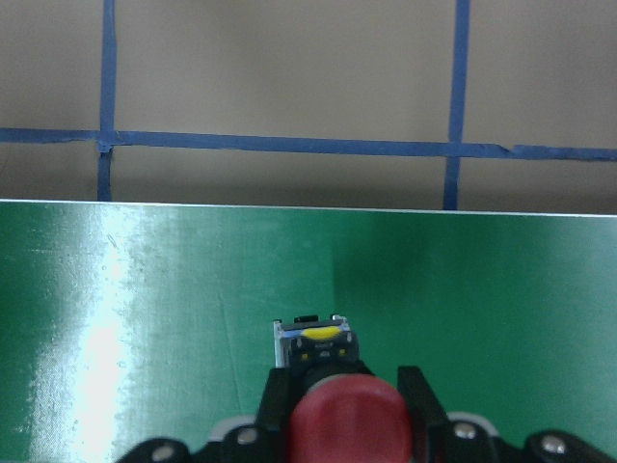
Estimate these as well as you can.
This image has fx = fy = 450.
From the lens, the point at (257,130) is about 12.3 inches away.
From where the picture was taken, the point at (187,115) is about 12.3 inches away.
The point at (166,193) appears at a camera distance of 12.4 inches.
